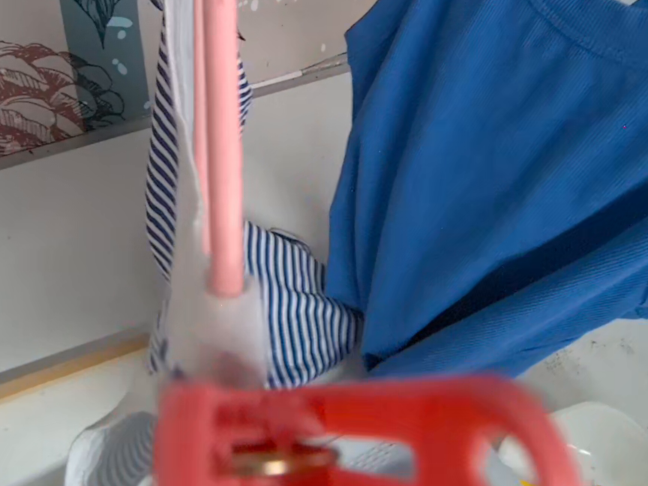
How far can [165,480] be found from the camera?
66 millimetres

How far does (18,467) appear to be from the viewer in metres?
0.39

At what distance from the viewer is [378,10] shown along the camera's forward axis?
0.35 m

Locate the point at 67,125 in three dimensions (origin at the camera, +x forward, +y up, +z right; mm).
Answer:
(555, 132, -311)

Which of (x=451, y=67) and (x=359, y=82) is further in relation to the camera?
(x=359, y=82)

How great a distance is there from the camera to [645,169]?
27.6cm

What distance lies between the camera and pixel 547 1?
0.28 meters

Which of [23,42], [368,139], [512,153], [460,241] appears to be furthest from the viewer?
[23,42]

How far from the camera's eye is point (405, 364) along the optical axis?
424mm

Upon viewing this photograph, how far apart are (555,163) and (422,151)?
0.08m

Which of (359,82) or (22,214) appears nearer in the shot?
(359,82)

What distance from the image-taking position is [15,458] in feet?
1.27

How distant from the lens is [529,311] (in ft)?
1.12

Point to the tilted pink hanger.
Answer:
(220, 58)

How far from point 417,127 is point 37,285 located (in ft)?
1.21

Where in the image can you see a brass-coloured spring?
(282, 460)

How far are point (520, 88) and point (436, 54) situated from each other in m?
0.06

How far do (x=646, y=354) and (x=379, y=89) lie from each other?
0.45 meters

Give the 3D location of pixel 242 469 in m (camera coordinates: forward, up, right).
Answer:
(0.069, -0.028, -0.011)
